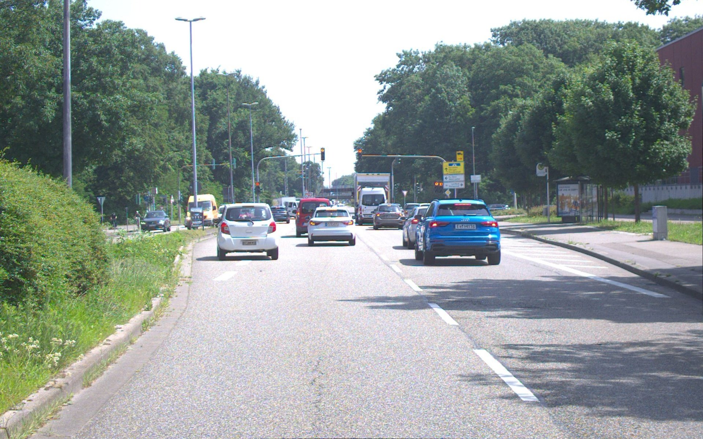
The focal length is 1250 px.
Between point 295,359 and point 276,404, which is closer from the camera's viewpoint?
point 276,404

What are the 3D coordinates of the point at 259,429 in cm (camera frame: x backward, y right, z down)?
(-828, -59, 141)

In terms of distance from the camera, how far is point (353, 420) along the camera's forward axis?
8682mm

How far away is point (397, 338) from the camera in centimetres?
1396

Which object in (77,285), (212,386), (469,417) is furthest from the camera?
(77,285)

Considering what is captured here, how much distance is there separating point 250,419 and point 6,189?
4.03 m

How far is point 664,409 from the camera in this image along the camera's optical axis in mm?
9056

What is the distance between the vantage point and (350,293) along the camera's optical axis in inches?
808

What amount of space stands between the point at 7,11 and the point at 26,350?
142 feet

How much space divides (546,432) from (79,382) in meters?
3.63

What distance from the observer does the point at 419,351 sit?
12639mm

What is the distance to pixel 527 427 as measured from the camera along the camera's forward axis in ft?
27.6

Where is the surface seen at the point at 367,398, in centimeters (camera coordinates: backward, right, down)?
(-950, 14, 138)

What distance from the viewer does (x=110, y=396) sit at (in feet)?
32.1

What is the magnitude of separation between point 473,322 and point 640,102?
39.7 metres

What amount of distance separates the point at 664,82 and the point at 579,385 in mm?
45522

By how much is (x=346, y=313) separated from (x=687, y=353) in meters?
5.44

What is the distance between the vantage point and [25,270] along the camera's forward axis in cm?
1140

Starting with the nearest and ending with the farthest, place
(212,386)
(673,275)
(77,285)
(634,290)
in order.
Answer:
(212,386), (77,285), (634,290), (673,275)

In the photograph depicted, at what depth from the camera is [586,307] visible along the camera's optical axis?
18.2 metres

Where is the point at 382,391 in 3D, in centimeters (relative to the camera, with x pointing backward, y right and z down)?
(-1003, 26, 140)

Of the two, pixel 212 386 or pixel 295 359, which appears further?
pixel 295 359
